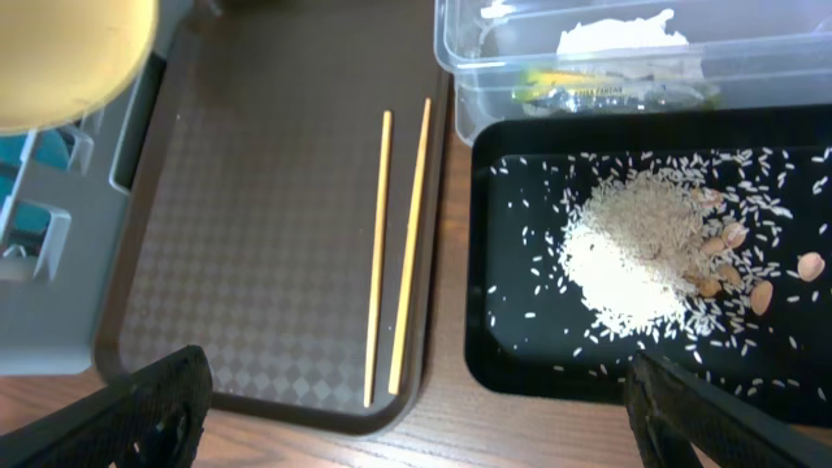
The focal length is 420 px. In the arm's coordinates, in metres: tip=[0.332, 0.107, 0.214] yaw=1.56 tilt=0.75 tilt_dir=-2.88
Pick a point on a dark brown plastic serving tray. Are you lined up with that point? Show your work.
Dark brown plastic serving tray: pixel (241, 281)
Going straight down, the gripper lands at: (489, 368)
Error right in the image ≈ -0.210 m
Error up in the image ≈ 0.069 m
Image right, in the arm's axes = (cos(yaw), sin(yaw)) = (cos(1.56), sin(1.56)) = (0.011, 1.000)
Image up, in the arm's axes = (-sin(yaw), cos(yaw)) = (-1.000, 0.011)
Move = error right × image right + error up × image up = -0.210 × (0.011, 1.000) + 0.069 × (-1.000, 0.011) = (-0.071, -0.209) m
New position = tip + move = (0.332, 0.107) + (-0.071, -0.209) = (0.261, -0.102) m
Length of the move = √((-0.071)² + (-0.209)²) = 0.221 m
Lined up (within 0.02 m)? 0.221 ≥ 0.02, so no
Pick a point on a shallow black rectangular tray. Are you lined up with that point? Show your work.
Shallow black rectangular tray: pixel (518, 346)
Going straight down, the gripper lands at: (489, 368)
Error right in the image ≈ 0.021 m
Error up in the image ≈ 0.015 m
Image right, in the arm's axes = (cos(yaw), sin(yaw)) = (cos(1.56), sin(1.56)) = (0.011, 1.000)
Image up, in the arm's axes = (-sin(yaw), cos(yaw)) = (-1.000, 0.011)
Move = error right × image right + error up × image up = 0.021 × (0.011, 1.000) + 0.015 × (-1.000, 0.011) = (-0.015, 0.021) m
New position = tip + move = (0.332, 0.107) + (-0.015, 0.021) = (0.317, 0.128) m
Length of the move = √((-0.015)² + 0.021²) = 0.026 m
Lined up (within 0.02 m)? 0.026 ≥ 0.02, so no
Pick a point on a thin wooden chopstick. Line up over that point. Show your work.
Thin wooden chopstick: pixel (403, 312)
Going straight down, the gripper lands at: (489, 368)
Error right in the image ≈ -0.061 m
Error up in the image ≈ 0.039 m
Image right, in the arm's axes = (cos(yaw), sin(yaw)) = (cos(1.56), sin(1.56)) = (0.011, 1.000)
Image up, in the arm's axes = (-sin(yaw), cos(yaw)) = (-1.000, 0.011)
Move = error right × image right + error up × image up = -0.061 × (0.011, 1.000) + 0.039 × (-1.000, 0.011) = (-0.040, -0.061) m
New position = tip + move = (0.332, 0.107) + (-0.040, -0.061) = (0.292, 0.046) m
Length of the move = √((-0.040)² + (-0.061)²) = 0.073 m
Lined up already (within 0.02 m)? 0.073 ≥ 0.02, so no
